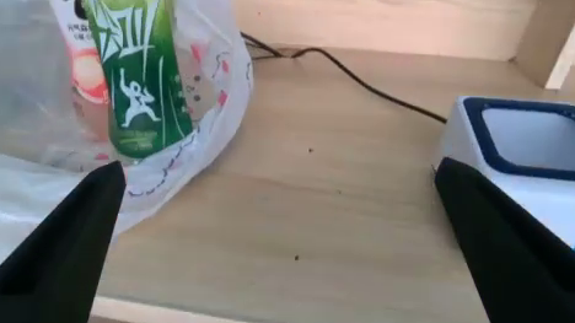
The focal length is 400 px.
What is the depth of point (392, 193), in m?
0.33
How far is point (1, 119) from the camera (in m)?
0.38
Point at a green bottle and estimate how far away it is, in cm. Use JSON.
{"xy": [128, 4], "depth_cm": 25.1}
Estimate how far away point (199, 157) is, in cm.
30.5
